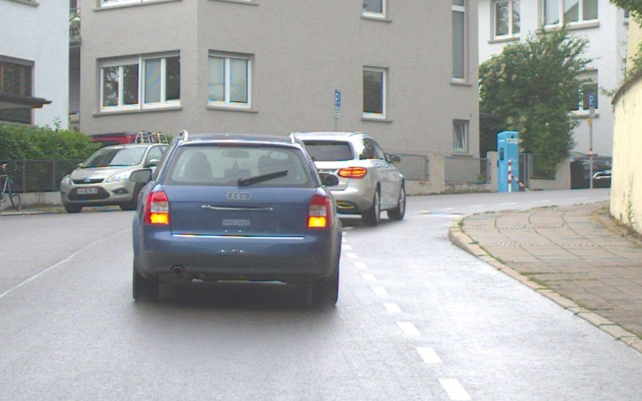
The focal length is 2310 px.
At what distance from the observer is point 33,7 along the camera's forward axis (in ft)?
182

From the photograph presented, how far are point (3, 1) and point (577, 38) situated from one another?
2404 centimetres

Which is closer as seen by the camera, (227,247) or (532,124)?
(227,247)

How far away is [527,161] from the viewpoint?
64.9 metres

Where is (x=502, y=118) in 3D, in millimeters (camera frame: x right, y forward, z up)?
(5855, 74482, 2646)

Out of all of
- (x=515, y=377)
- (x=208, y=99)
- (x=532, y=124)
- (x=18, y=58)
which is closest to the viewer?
(x=515, y=377)

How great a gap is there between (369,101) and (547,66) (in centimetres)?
778

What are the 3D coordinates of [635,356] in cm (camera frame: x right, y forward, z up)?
(216, 1592, -106)

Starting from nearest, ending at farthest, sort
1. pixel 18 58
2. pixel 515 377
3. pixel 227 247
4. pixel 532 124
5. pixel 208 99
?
pixel 515 377
pixel 227 247
pixel 18 58
pixel 208 99
pixel 532 124

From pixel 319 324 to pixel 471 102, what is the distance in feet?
176

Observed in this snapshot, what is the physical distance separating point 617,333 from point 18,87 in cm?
3837

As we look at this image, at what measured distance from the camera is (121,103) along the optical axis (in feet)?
217

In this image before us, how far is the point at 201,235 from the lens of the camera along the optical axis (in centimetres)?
1813

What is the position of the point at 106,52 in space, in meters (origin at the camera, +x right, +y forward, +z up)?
(-6.20, 66.60, 4.26)

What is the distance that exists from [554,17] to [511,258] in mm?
53299

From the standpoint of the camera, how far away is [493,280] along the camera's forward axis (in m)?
23.3

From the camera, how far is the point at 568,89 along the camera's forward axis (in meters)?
72.8

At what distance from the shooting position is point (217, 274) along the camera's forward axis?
18.2 meters

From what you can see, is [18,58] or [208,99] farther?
[208,99]

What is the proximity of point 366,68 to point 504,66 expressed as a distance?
8.53m

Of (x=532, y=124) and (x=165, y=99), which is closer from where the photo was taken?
(x=165, y=99)

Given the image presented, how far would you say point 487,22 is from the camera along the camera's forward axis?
71.7 metres

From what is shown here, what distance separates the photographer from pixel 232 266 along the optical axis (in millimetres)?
18117
